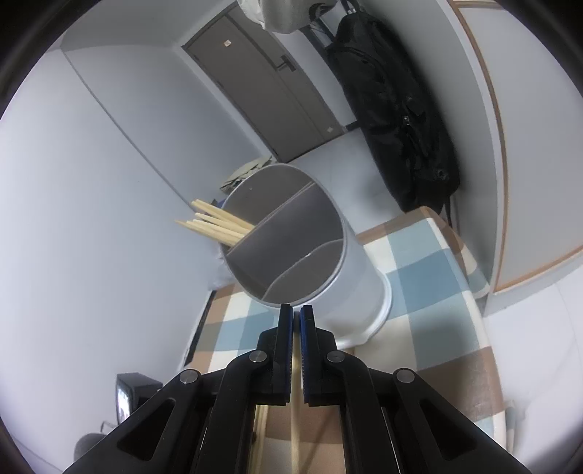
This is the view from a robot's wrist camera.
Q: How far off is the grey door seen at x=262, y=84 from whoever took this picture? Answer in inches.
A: 73.9 inches from the camera.
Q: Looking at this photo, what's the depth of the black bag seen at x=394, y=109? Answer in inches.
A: Estimated at 11.4 inches.
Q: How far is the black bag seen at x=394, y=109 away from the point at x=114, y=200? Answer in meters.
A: About 1.273 meters, straight-line.
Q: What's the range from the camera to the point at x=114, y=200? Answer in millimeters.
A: Depth: 878 millimeters.
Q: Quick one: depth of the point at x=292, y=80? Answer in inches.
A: It's about 71.5 inches away.
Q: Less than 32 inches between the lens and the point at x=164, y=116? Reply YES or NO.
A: NO.
